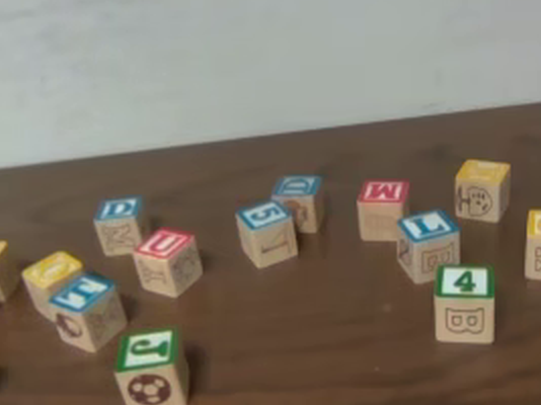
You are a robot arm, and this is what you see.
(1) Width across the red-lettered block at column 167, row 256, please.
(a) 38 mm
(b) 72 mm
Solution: (a)
